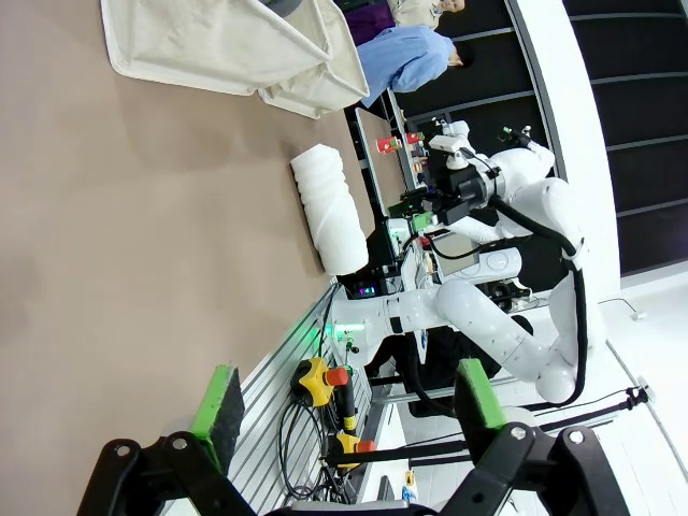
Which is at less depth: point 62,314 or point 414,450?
point 62,314

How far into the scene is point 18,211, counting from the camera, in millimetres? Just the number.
181

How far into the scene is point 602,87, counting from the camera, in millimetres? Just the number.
3505

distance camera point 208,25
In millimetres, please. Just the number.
266

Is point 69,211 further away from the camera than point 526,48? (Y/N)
N

